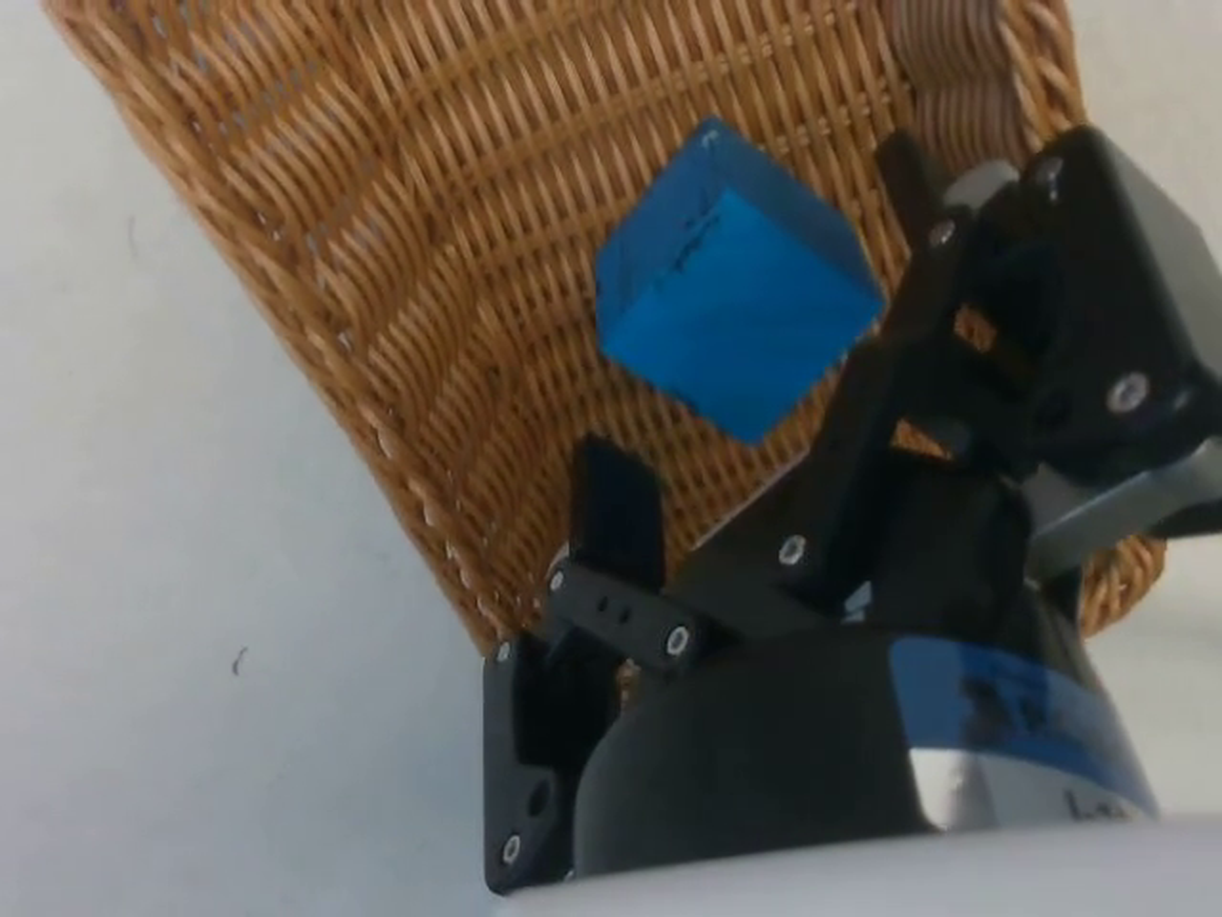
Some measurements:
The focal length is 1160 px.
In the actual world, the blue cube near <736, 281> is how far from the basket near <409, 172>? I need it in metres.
Roughly 0.098 m in a straight line.

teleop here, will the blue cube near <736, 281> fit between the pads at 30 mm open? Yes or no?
No.

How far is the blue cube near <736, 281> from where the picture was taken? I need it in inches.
The depth is 10.5 in.

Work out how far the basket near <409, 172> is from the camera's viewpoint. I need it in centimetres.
It's roughly 30.8 cm from the lens.

